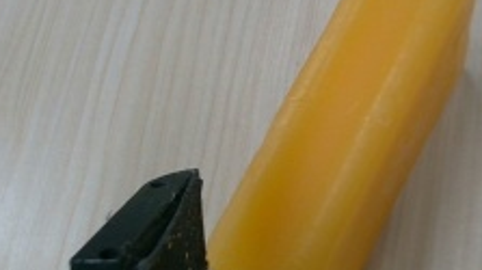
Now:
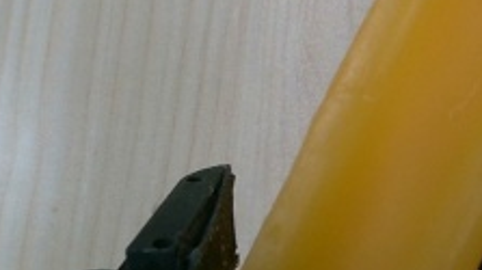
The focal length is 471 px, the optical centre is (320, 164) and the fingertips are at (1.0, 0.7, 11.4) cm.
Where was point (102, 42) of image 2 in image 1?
[155, 98]
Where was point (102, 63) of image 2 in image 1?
[153, 113]
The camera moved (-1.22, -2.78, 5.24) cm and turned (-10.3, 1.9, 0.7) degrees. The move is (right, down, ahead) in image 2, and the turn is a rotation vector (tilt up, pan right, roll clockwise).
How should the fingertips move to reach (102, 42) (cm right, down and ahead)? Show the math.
Same point in image 1: (155, 98)
Lens distortion: small
Corrected for the turn = (155, 98) rotated by (10.3, -1.9, -0.7) degrees = (128, 9)
Shift in y = 9 - 42 = -33 px
Pixels from centre = 9 - 164 = -155 px
Depth = (focal length * move down - pixels from centre * move ahead) / shift = (471 * (-2.78) - (-155) * 5.24) / (-33) = (-1309.38 - (-812.2)) / (-33) = -497.18 / (-33) = 15.1 cm
Right of the camera = (x - centre x) * depth / focal length = (102 - 320) * 15.1 / 471 = -7.0 cm
Down from the camera = (y - centre y) * depth / focal length = (42 - 164) * 15.1 / 471 = -3.9 cm
Offset = (right, down, depth) - fingertips = (-7.0, -3.9, 15.1) - (1.0, 0.7, 11.4) = (-8.0, -4.6, 3.7) cm
Would the fingertips close on that exact spot? no
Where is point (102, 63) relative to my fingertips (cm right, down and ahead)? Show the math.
Same point in image 1: (153, 113)
Lens distortion: small
Corrected for the turn = (153, 113) rotated by (10.3, -1.9, -0.7) degrees = (127, 26)
Shift in y = 26 - 63 = -37 px
Pixels from centre = 26 - 164 = -138 px
Depth = (focal length * move down - pixels from centre * move ahead) / shift = (471 * (-2.78) - (-138) * 5.24) / (-37) = (-1309.38 - (-723.12)) / (-37) = -586.26 / (-37) = 15.8 cm
Right of the camera = (x - centre x) * depth / focal length = (102 - 320) * 15.8 / 471 = -7.3 cm
Down from the camera = (y - centre y) * depth / focal length = (63 - 164) * 15.8 / 471 = -3.4 cm
Offset = (right, down, depth) - fingertips = (-7.3, -3.4, 15.8) - (1.0, 0.7, 11.4) = (-8.3, -4.1, 4.4) cm
Would the fingertips close on that exact spot? no
